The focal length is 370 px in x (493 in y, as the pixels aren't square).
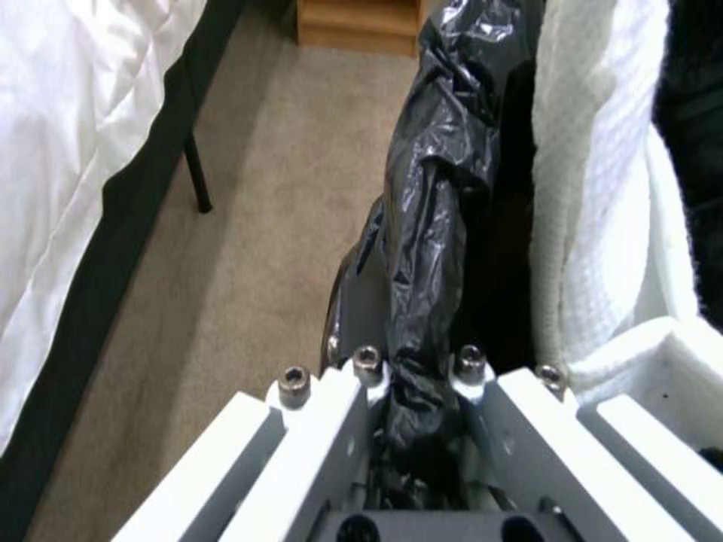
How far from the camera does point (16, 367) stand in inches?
9.77

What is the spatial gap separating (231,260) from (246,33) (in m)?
0.694

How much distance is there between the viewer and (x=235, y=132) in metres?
0.906

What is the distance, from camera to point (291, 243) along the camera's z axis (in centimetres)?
75.6

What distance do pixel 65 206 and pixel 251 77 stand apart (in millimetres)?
837

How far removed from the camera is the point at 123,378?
584mm

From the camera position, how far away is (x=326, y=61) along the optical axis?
3.630 feet

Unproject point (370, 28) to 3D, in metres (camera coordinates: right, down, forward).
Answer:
(0.044, -0.549, 1.116)

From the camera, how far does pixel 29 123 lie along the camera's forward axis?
9.34 inches

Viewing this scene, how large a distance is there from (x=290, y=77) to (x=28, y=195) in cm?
88.9

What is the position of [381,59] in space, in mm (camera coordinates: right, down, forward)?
(77, -487, 1141)

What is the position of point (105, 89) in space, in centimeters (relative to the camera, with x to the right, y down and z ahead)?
(-21.6, -11.5, 31.4)

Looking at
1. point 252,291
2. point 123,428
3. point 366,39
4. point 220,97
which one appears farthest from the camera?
point 366,39

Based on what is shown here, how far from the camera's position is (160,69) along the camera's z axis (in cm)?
39.6

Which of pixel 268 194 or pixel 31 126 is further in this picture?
pixel 268 194

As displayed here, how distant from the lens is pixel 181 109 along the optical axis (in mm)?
561

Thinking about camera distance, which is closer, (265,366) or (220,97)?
(265,366)

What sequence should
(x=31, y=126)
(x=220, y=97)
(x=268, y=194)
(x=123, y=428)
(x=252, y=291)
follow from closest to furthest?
1. (x=31, y=126)
2. (x=123, y=428)
3. (x=252, y=291)
4. (x=268, y=194)
5. (x=220, y=97)

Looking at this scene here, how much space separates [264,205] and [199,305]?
220 mm

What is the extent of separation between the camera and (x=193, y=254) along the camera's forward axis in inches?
28.19

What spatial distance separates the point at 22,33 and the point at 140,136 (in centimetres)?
13.4

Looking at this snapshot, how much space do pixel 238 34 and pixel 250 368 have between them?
895 mm

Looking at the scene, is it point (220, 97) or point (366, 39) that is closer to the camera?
point (220, 97)
